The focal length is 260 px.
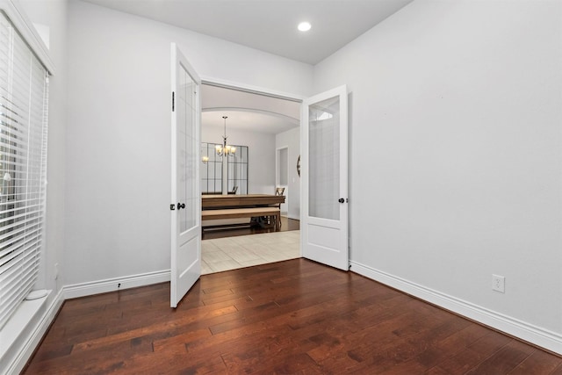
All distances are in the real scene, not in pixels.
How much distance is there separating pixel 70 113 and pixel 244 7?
1928 millimetres

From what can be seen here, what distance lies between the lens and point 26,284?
5.52 feet

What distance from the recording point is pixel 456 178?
7.07ft

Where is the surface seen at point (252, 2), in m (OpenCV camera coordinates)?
(-0.27, -1.77, 2.47)

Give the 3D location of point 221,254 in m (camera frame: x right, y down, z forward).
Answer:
(-0.88, 0.99, 3.85)

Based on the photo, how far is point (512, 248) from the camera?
6.00ft

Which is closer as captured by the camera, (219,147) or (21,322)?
(21,322)

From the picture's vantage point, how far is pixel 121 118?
2.57 m

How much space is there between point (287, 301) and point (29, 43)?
8.39 ft

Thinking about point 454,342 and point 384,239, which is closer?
point 454,342

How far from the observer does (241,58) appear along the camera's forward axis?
3.24 metres

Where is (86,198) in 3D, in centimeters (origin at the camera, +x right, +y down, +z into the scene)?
(-184, 10, 244)

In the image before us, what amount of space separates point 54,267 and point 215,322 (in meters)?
1.42

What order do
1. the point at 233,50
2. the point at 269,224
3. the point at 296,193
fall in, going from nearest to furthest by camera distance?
1. the point at 233,50
2. the point at 269,224
3. the point at 296,193

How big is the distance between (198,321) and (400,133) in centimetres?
249

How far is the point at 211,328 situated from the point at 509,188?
2.36 meters

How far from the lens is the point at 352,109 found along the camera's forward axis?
3.18 m

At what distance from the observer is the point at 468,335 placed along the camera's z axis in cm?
182

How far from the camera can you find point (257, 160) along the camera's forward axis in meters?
9.32

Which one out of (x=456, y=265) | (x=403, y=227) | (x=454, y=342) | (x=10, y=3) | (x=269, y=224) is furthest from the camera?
(x=269, y=224)

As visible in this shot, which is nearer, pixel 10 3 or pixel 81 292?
pixel 10 3

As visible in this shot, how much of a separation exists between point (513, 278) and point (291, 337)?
1612mm

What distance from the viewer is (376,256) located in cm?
286
